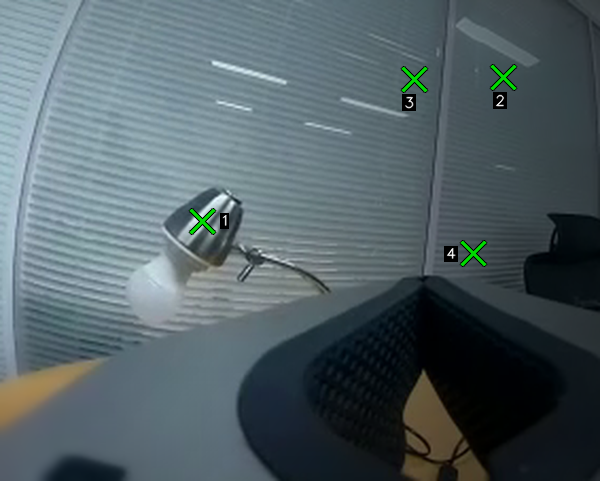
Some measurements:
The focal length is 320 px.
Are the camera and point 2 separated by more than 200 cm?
no

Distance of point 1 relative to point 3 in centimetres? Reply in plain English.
As the crow flies, point 3 to point 1 is 87.7 cm.

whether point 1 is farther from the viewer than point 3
no

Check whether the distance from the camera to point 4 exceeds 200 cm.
no

